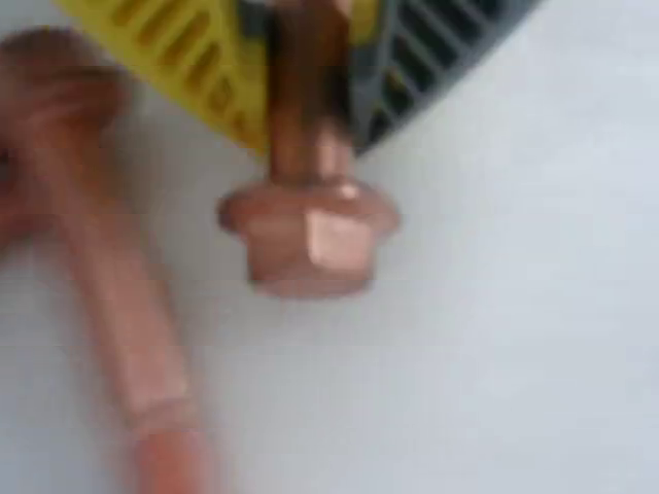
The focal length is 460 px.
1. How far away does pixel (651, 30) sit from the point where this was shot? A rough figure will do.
Its depth is about 14 cm.
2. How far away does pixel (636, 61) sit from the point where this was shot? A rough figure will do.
Its depth is about 14 cm.
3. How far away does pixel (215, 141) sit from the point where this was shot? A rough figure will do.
Its depth is about 15 cm.
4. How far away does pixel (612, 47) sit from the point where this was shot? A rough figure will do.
Its depth is about 14 cm.
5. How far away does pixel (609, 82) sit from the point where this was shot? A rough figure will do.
Its depth is about 14 cm.
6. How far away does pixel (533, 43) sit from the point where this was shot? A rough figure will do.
Its depth is about 14 cm.
